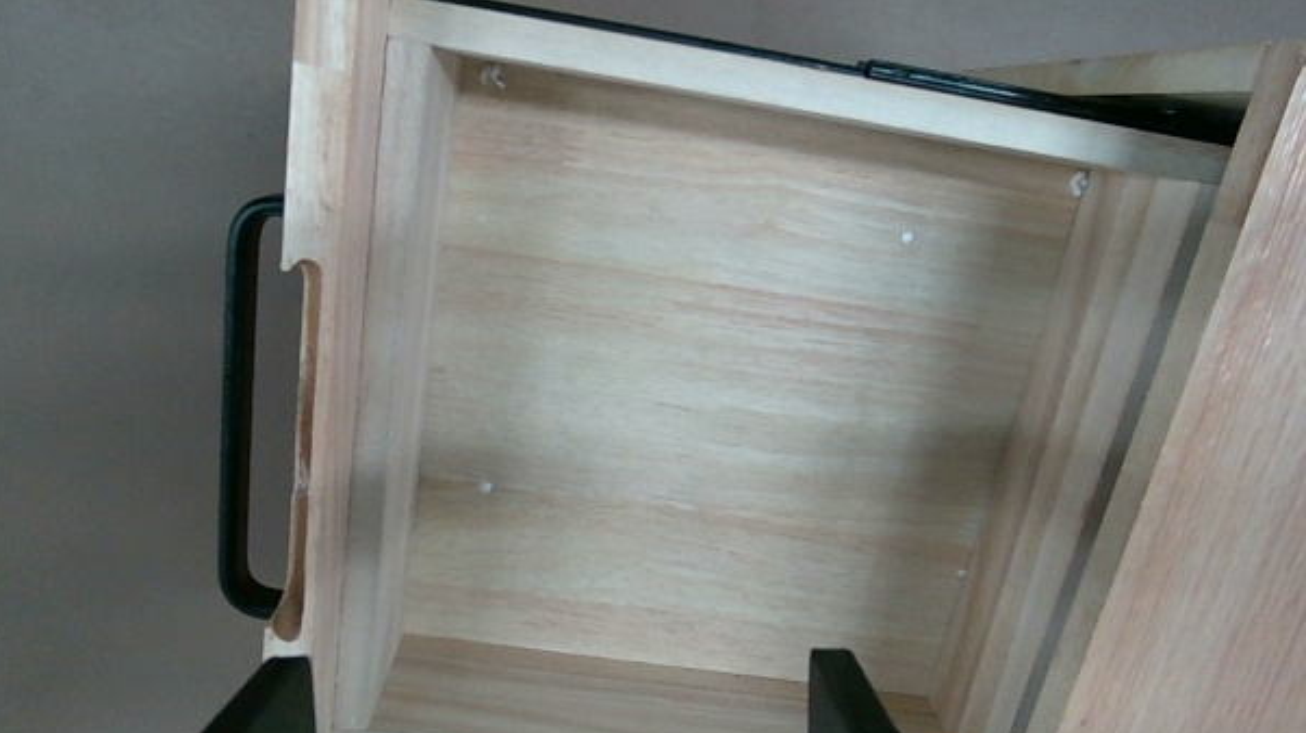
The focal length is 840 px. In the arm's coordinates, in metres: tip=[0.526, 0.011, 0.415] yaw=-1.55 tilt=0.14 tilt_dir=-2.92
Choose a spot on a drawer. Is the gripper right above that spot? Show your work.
Drawer: pixel (721, 387)
Where the gripper would land: (573, 336)
Error right in the image ≈ 0.065 m
Error up in the image ≈ -0.024 m
Image right, in the arm's axes = (cos(yaw), sin(yaw)) = (cos(-1.55), sin(-1.55)) = (0.021, -1.000)
Image up, in the arm's axes = (-sin(yaw), cos(yaw)) = (1.000, 0.021)
Move = error right * image right + error up * image up = 0.065 * (0.021, -1.000) + (-0.024) * (1.000, 0.021) = (-0.023, -0.066) m
Target = tip + move = (0.526, 0.011) + (-0.023, -0.066) = (0.503, -0.055) m
Length of the move = sqrt((-0.023)^2 + (-0.066)^2) = 0.070 m
Lined up (within 0.02 m)? 0.070 >= 0.02, so no
